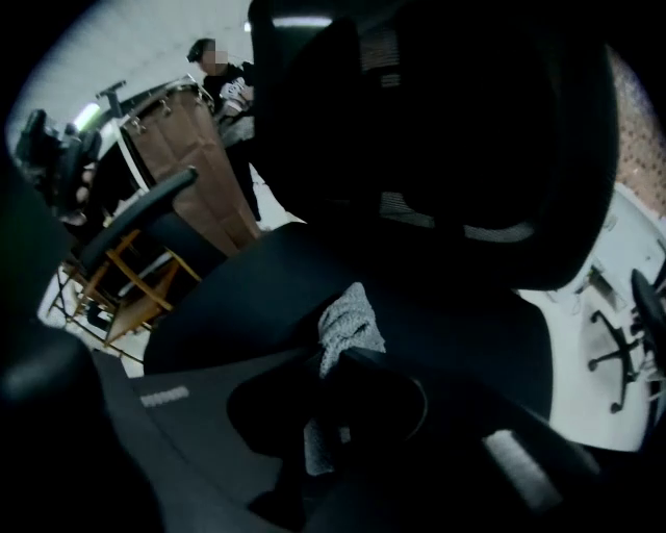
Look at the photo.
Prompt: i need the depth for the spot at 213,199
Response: 0.545 metres

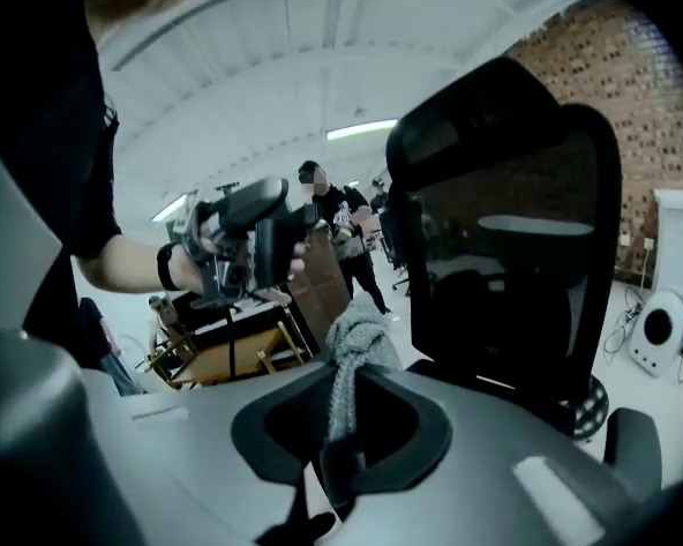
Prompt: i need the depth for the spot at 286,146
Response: 2.561 metres

